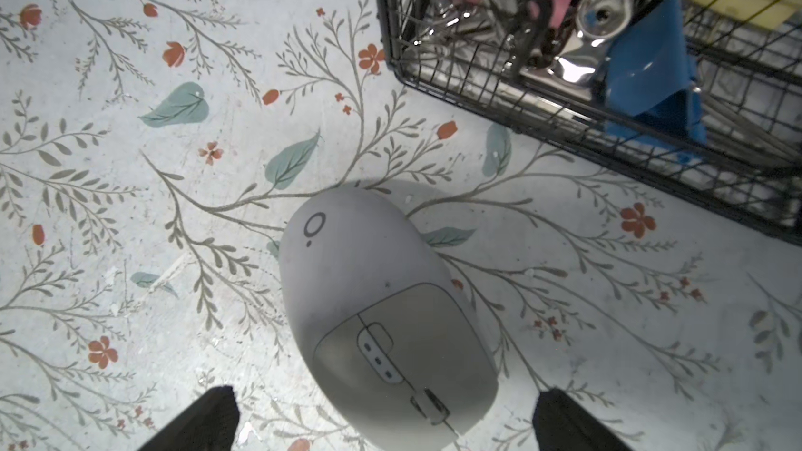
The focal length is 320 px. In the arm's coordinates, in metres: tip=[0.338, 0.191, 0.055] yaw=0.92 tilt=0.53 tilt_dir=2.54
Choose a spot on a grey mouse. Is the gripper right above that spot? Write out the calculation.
Grey mouse: at (386, 324)
Spot straight below the gripper: (392, 384)
Offset right in the picture ≈ -0.002 m
Offset up in the picture ≈ 0.020 m
Picture right, in the arm's axes = (cos(yaw), sin(yaw)) = (cos(0.92), sin(0.92)) = (0.606, 0.796)
Picture up, in the arm's axes = (-sin(yaw), cos(yaw)) = (-0.796, 0.606)
Move = offset right × picture right + offset up × picture up = -0.002 × (0.606, 0.796) + 0.020 × (-0.796, 0.606) = (-0.017, 0.011) m
Goal = tip + move = (0.338, 0.191) + (-0.017, 0.011) = (0.321, 0.202) m
Length of the move = √((-0.017)² + 0.011²) = 0.02025 m
Lined up (within 0.02 m)? 0.02025 ≥ 0.02, so no
